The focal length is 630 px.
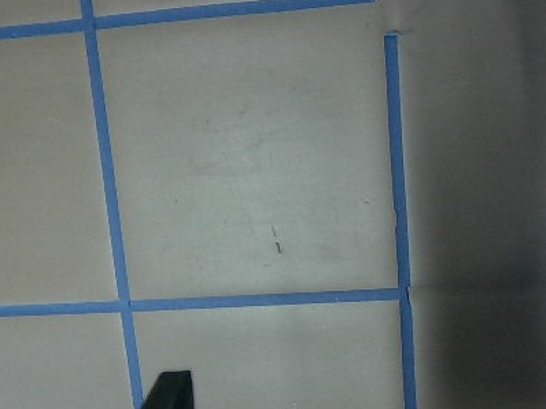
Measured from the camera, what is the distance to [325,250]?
1.700 feet

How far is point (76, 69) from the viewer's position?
20.76 inches

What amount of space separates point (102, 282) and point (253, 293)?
132 mm

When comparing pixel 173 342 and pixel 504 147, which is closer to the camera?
pixel 504 147

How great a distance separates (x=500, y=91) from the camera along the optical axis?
0.469 meters

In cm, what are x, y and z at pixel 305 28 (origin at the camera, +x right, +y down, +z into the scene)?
(2.5, -13.7, 48.7)

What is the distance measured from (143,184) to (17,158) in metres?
0.111

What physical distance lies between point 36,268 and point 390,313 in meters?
0.306

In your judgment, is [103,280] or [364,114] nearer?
[364,114]

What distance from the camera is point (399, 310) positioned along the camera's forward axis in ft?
1.695

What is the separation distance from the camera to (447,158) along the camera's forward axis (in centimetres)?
48.6

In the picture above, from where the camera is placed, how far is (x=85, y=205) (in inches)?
21.62

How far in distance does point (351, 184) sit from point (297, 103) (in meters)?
0.078

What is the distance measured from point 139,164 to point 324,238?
16.4 centimetres

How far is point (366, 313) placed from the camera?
1.712 feet

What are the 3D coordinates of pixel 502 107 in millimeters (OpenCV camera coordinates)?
(175, -74, 471)

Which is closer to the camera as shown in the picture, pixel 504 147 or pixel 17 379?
pixel 504 147

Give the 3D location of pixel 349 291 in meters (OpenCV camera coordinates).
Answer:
(0.063, 0.072, 0.521)

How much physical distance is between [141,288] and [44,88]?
185mm

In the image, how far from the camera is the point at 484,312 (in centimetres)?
50.4

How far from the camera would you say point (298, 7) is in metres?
0.485
